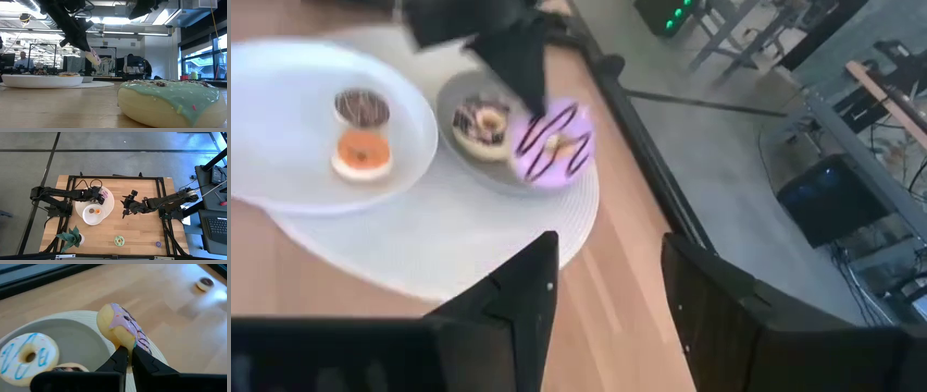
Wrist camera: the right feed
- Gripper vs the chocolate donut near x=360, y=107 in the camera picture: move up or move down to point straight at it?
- Up from the camera's view.
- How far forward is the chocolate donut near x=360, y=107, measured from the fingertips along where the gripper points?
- 25.0cm or so.
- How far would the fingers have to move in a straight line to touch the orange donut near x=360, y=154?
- approx 29.1cm
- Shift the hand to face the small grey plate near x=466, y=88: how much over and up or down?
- Correction is 14.7cm to the left and 2.5cm up.
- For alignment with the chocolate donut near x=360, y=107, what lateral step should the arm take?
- Best guess: 22.0cm to the left.
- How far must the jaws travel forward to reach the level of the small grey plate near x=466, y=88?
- Roughly 35.1cm ahead of the tips.
